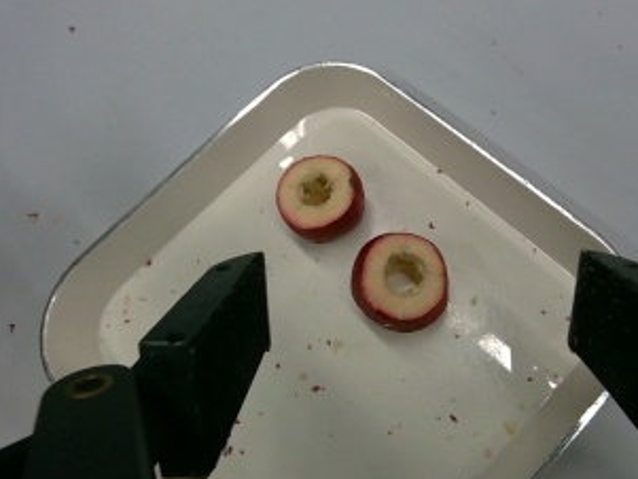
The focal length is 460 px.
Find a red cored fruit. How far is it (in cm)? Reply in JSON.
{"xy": [399, 272], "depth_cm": 14.2}
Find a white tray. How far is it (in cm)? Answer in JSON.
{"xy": [431, 414], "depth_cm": 14.1}
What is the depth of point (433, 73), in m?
0.185
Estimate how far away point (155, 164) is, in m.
0.192
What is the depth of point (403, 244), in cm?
13.8
